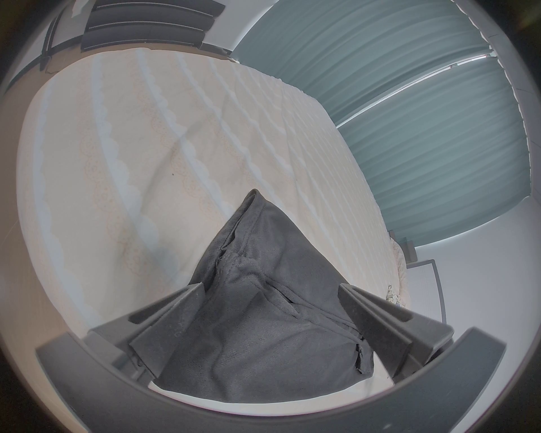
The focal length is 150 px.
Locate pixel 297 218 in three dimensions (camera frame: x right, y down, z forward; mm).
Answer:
(43, 4, 232)

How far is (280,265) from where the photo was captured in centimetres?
16.0

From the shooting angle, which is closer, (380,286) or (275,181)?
(275,181)

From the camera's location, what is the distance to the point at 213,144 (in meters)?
0.17

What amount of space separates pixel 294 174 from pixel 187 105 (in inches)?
8.43

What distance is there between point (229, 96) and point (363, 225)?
0.62 metres

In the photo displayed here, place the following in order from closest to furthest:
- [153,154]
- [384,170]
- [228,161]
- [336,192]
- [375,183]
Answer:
[153,154] → [228,161] → [336,192] → [384,170] → [375,183]

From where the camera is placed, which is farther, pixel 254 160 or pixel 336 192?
pixel 336 192

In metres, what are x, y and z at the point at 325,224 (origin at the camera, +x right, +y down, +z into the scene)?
(0.117, 0.017, 0.297)

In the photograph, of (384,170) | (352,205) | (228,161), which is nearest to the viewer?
(228,161)

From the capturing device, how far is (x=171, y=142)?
0.13 metres

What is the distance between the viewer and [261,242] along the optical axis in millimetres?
154

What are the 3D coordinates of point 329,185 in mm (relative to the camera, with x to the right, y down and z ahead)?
(166, -88, 389)

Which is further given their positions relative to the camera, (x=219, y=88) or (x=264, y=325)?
(x=219, y=88)

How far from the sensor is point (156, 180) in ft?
0.37

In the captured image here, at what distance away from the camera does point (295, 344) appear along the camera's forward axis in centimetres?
13.8

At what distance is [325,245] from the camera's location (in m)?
0.27

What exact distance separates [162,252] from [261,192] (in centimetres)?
13.9

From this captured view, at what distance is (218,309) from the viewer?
105mm

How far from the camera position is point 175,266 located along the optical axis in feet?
0.34

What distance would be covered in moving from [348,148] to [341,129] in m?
0.46

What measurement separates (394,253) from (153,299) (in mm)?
1772

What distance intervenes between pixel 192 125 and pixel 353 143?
160.7cm
